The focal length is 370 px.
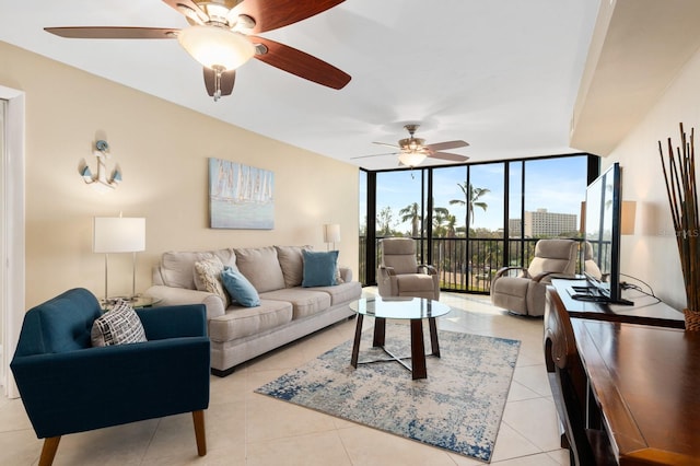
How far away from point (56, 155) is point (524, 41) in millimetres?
3407

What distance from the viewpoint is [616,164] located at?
208cm

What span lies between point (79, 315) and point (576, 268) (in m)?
5.79

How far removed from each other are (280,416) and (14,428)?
5.07 ft

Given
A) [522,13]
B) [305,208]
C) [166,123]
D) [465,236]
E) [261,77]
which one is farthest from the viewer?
[465,236]

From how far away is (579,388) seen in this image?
1.15 meters

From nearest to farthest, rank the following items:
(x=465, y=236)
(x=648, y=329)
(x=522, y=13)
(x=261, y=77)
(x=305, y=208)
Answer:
(x=648, y=329), (x=522, y=13), (x=261, y=77), (x=305, y=208), (x=465, y=236)

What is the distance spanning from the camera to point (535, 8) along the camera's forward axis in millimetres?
2025

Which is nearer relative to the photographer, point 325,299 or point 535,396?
point 535,396

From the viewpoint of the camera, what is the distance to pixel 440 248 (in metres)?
7.00

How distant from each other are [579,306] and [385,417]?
132 centimetres

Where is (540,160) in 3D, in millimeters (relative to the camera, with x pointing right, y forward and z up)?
(3133, 6098, 1194)

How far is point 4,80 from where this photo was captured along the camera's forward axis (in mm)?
2527

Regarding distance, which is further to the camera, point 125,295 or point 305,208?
point 305,208

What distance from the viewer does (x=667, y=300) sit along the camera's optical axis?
221 centimetres

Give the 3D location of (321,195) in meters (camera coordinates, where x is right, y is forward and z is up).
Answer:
(-0.47, 5.96, 0.61)

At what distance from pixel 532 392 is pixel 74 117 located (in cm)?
404

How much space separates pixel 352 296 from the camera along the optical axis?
4734 millimetres

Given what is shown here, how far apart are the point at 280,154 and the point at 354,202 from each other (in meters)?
2.20

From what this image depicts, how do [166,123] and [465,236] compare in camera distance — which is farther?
[465,236]

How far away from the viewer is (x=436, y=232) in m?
7.02

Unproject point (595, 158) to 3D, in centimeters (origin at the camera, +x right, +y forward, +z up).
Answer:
(375, 568, 115)

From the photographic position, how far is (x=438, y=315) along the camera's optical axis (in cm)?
310
